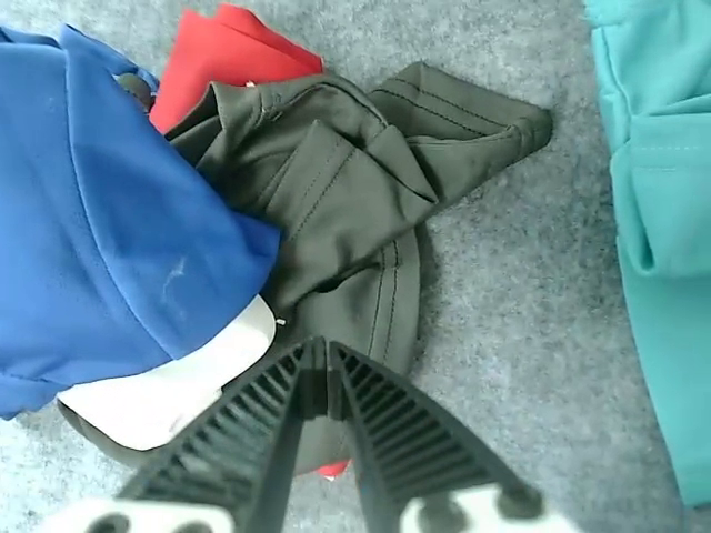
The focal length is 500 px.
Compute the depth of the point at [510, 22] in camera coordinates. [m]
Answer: Approx. 0.220 m.
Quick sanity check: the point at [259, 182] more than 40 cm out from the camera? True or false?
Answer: False.
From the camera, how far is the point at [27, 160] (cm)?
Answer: Approx. 15.3 cm.
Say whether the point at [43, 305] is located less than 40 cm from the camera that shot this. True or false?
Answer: True.
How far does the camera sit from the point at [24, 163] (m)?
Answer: Approx. 0.153 m.
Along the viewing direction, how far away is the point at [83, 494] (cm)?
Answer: Approx. 28.1 cm.
